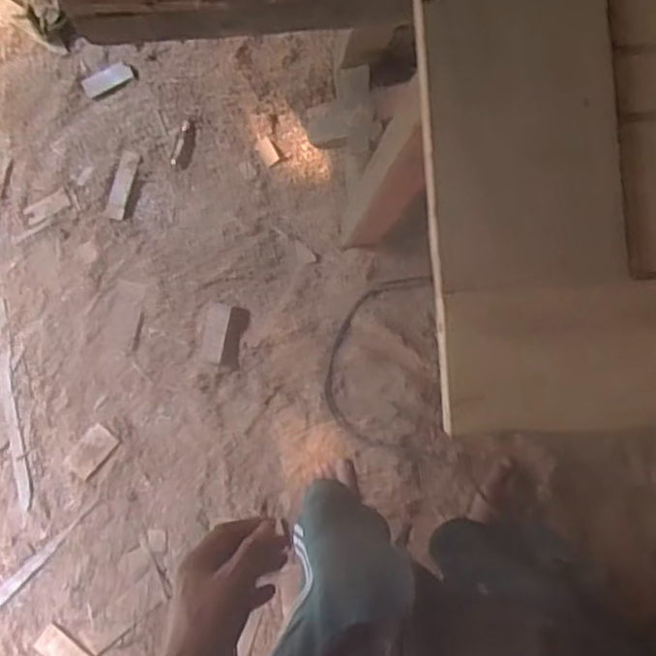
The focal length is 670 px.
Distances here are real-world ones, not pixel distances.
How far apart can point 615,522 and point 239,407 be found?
27.41 inches

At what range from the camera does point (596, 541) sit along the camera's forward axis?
1.18 metres

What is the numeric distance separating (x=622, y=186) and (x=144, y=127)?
89.9cm

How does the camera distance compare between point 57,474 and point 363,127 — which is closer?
point 363,127

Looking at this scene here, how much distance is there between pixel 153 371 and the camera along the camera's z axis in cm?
121.1

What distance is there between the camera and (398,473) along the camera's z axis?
1204mm

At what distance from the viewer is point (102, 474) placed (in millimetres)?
1213

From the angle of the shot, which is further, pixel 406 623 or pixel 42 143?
pixel 42 143

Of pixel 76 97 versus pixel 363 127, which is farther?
pixel 76 97

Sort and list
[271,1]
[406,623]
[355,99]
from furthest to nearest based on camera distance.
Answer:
[355,99]
[271,1]
[406,623]

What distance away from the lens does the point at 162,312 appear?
119.2 centimetres

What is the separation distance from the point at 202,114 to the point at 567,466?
89.4 centimetres

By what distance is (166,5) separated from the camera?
52.1cm

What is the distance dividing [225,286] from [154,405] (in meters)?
0.26

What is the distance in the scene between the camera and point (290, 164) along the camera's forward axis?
3.781 ft

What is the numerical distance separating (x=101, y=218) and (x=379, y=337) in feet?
1.75

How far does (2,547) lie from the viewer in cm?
121.8

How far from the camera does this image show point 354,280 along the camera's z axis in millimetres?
1203

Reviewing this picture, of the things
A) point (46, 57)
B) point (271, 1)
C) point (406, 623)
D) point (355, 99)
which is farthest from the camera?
point (46, 57)

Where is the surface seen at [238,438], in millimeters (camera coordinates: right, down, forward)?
(-164, 203, 1223)

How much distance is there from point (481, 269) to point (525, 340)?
5.8 cm

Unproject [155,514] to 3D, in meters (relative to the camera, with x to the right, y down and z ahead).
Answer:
(-0.319, 0.344, 1.231)

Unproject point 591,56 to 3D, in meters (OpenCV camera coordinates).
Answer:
(0.181, -0.187, 0.458)
